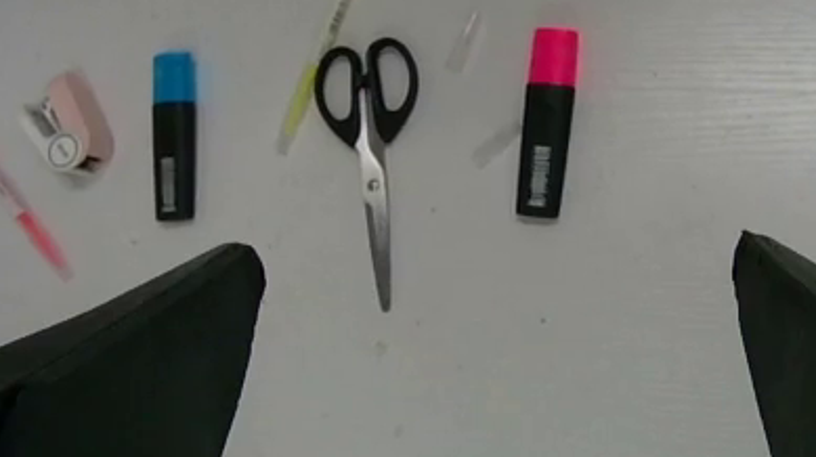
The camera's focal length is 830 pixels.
Question: If you start at the scissors near (368, 135) and move toward the thin yellow stick near (328, 40) in the picture, do you go down or up?
Answer: up

Question: As seen in the frame, on which horizontal side of the thin yellow stick near (328, 40) are the fingertips?
Answer: right

Question: quick one: does the thin yellow stick near (328, 40) move right or left to get to the pink-capped marker near (546, 120)?
Answer: right

Question: The scissors near (368, 135) is fixed in place; which horizontal direction should the pink-capped marker near (546, 120) be shifted to reach it?
Answer: left

Question: Does pushing the gripper 20 cm ahead make its fingertips overshoot the thin yellow stick near (328, 40)? Write 1 for yes and 0 for no.
Answer: 0

